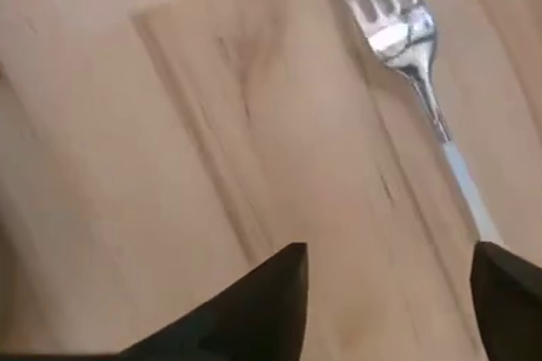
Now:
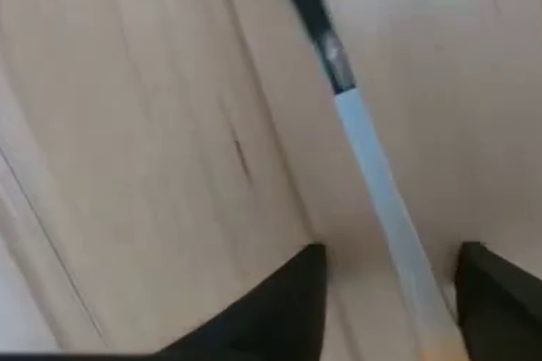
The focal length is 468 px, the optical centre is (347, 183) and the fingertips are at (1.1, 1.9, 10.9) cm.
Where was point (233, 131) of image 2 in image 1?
[381, 175]
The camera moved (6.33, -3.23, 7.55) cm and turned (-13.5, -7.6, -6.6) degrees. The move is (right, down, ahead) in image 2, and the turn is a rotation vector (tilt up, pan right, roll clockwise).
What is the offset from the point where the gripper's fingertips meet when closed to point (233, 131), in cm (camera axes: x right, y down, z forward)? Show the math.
Same point in image 1: (381, 175)
Lens distortion: small
Without the rotation = (381, 175) rotated by (13.5, 7.6, 6.6) degrees = (454, 69)
Disparity in x = 454 - 233 = 221 px
Pixels from centre = 454 - 347 = 107 px
Depth = (focal length * move right - pixels from centre * move ahead) / disparity = (468 * 6.33 - 107 * 7.55) / 221 = (2962.44 - 807.85) / 221 = 2154.59 / 221 = 9.7 cm
Right of the camera = (x - centre x) * depth / focal length = (233 - 347) * 9.7 / 468 = -2.4 cm
Down from the camera = (y - centre y) * depth / focal length = (131 - 183) * 9.7 / 468 = -1.1 cm
Offset = (right, down, depth) - fingertips = (-2.4, -1.1, 9.7) - (1.1, 1.9, 10.9) = (-3.5, -3.0, -1.2) cm
Between the fingers? no
